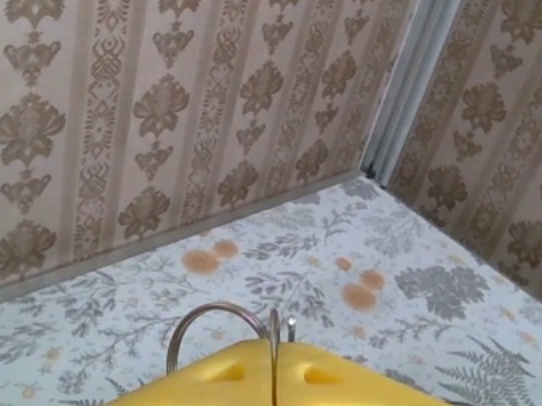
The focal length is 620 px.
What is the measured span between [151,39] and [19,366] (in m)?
0.31

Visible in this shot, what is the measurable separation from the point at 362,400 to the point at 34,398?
1.657 feet

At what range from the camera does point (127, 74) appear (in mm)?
580

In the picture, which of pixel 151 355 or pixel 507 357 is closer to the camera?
pixel 151 355

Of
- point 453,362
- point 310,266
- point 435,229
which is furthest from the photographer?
point 435,229

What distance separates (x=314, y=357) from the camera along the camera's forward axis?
88 millimetres

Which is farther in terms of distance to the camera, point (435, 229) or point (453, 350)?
point (435, 229)

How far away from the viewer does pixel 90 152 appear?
60.6 centimetres

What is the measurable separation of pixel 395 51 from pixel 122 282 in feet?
1.66

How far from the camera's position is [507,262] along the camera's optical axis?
89.5 cm

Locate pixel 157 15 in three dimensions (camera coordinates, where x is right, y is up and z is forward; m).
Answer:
(-0.105, 0.174, 0.563)

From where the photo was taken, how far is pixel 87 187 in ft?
2.07

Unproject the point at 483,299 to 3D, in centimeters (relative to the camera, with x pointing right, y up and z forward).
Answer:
(25.7, -11.6, 76.7)

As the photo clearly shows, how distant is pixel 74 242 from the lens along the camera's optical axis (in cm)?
66.2

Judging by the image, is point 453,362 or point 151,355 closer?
point 151,355

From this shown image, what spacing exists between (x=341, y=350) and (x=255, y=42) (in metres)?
0.34

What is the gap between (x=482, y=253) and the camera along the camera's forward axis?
36.30 inches

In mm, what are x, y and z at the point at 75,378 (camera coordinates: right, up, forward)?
(-167, -148, 543)

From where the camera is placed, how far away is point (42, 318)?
584 mm

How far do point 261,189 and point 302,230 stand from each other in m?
0.10

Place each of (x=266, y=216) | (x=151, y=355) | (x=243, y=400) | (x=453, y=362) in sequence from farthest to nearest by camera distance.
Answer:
1. (x=266, y=216)
2. (x=453, y=362)
3. (x=151, y=355)
4. (x=243, y=400)

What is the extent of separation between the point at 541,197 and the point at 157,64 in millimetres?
541

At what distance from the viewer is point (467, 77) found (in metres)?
0.86
